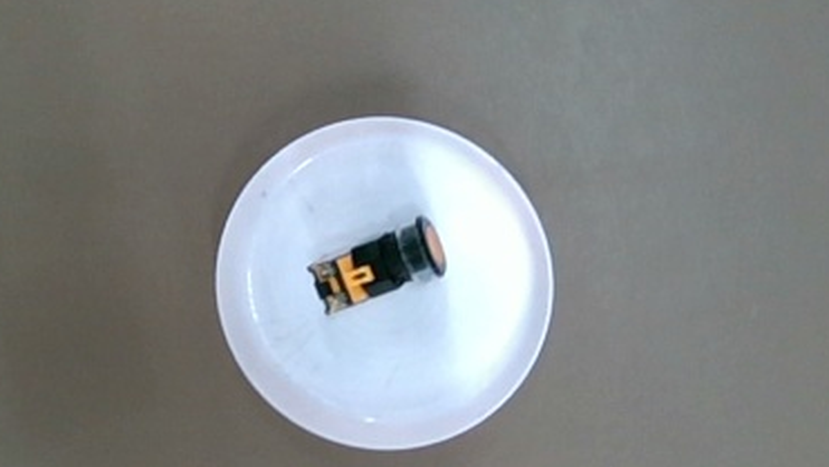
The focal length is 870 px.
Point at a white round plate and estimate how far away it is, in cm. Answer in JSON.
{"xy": [416, 365], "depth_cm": 49.1}
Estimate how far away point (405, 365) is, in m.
0.492
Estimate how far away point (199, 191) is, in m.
0.502
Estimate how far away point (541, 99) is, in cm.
46.6
